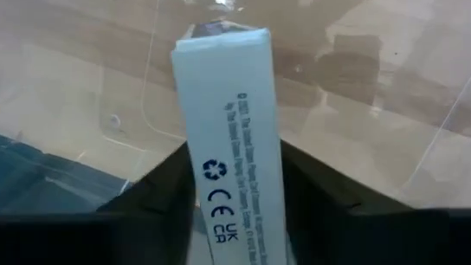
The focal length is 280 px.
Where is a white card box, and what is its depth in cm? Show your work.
Pixel: (227, 118)
Edges: (189, 154), (280, 145)
Apparent size = √((280 - 189)² + (154 - 145)²) = 91 px
Physical size ≈ 2.4 cm
Depth = focal length · physical size / apparent size = 280 · 2.4 / 91 = 7.4 cm
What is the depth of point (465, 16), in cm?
12.2
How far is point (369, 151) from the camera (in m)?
0.150
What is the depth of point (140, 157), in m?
0.175
